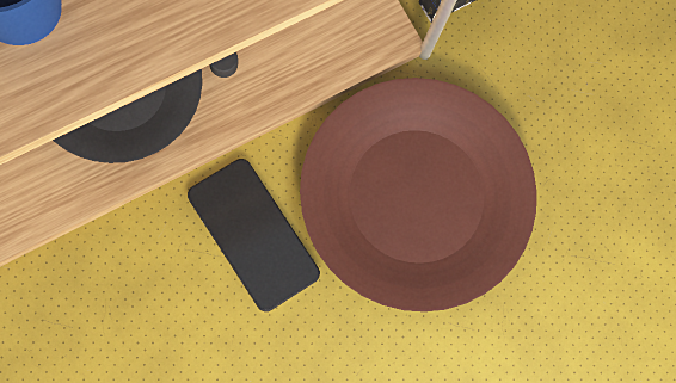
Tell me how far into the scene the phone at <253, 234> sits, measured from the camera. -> approx. 113.1 centimeters
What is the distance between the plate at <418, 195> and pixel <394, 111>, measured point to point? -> approx. 9.0 centimeters
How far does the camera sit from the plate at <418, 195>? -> approx. 115.8 centimeters
